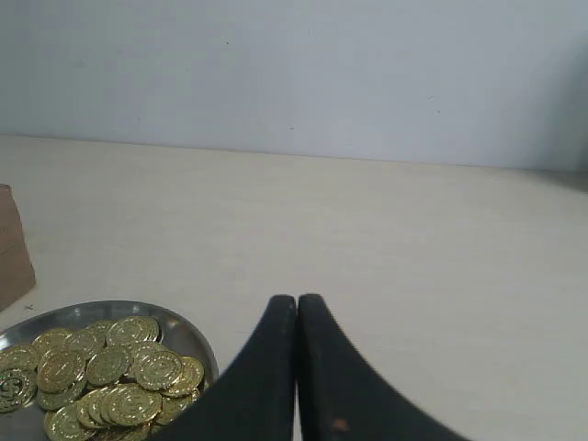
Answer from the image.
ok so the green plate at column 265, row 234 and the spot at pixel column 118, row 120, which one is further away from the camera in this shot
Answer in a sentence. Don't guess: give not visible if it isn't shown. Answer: not visible
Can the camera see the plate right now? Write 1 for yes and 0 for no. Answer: 1
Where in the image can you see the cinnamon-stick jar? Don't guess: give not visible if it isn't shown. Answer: not visible
